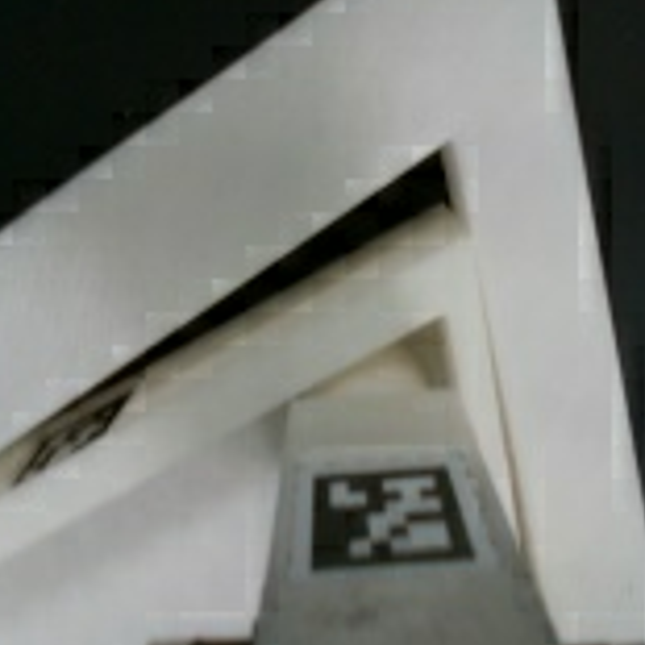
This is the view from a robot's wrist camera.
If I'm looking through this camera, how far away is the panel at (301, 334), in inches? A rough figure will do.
4 inches
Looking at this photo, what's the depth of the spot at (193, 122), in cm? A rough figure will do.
11 centimetres
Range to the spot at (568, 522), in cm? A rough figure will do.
12 centimetres
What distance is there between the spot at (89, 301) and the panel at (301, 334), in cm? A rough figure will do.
4 centimetres
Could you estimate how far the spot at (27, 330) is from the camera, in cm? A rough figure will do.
12 centimetres
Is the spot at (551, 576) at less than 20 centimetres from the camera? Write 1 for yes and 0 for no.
1
